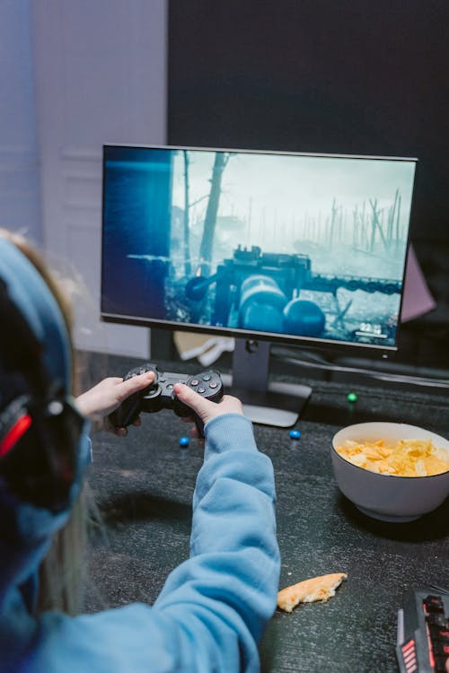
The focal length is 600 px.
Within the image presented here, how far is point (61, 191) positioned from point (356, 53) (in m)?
1.31

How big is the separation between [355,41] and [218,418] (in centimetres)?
178

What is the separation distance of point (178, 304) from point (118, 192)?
240mm

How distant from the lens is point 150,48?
225 centimetres

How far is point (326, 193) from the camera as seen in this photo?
105cm

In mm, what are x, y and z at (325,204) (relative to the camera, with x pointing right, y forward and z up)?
(178, 1056, 233)

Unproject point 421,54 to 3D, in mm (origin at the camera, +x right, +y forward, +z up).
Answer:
(646, 1968, 925)

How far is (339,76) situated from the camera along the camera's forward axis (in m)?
2.06

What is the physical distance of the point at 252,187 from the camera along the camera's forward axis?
3.57ft

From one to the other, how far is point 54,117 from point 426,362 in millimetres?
1782

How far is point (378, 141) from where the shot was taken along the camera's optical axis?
207 centimetres

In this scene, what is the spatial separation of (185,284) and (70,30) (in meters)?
1.75

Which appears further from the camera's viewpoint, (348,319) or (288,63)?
(288,63)

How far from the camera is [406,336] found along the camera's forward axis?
2006mm

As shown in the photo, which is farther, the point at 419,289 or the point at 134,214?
the point at 419,289

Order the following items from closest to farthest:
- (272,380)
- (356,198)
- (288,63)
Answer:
(356,198) → (272,380) → (288,63)

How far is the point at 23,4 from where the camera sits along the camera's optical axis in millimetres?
2428

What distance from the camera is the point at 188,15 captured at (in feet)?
7.07

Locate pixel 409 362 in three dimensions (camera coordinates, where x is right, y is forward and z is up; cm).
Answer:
(62, 202, -9)

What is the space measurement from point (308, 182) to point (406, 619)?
718mm

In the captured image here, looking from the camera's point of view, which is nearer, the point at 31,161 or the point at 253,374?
the point at 253,374

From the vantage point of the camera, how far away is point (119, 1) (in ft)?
7.44

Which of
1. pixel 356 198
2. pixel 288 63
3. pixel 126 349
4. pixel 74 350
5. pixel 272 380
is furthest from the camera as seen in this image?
pixel 126 349
